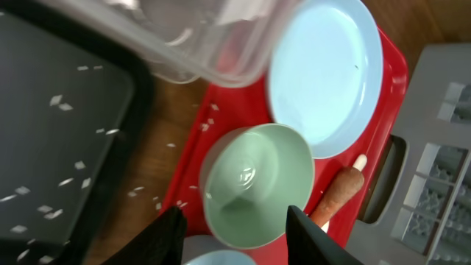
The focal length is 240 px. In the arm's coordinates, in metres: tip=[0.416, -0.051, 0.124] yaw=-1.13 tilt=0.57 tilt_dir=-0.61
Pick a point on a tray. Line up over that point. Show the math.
Tray: at (236, 107)
Going straight down, the gripper lands at: (161, 146)
Error right in the image ≈ 0.074 m
Error up in the image ≈ 0.031 m
Image right, in the arm's axes = (cos(yaw), sin(yaw)) = (cos(-1.13), sin(-1.13)) = (0.427, -0.904)
Image up, in the arm's axes = (-sin(yaw), cos(yaw)) = (0.904, 0.427)
Move = error right * image right + error up * image up = 0.074 * (0.427, -0.904) + 0.031 * (0.904, 0.427) = (0.060, -0.054) m
Target = tip + move = (0.416, -0.051) + (0.060, -0.054) = (0.476, -0.105) m
Length of the move = sqrt(0.060^2 + (-0.054)^2) = 0.081 m
Lined up before the move (within 0.02 m)? 0.081 >= 0.02, so no
